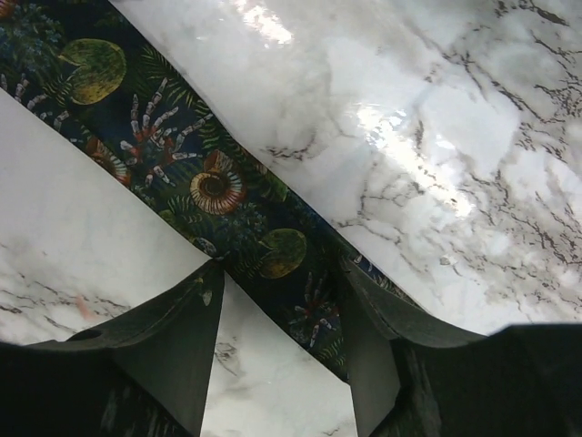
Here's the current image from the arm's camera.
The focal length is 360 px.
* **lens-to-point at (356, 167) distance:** 14.1 cm
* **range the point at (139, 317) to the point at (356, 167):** 9.4 cm
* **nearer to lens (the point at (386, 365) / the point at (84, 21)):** the point at (386, 365)
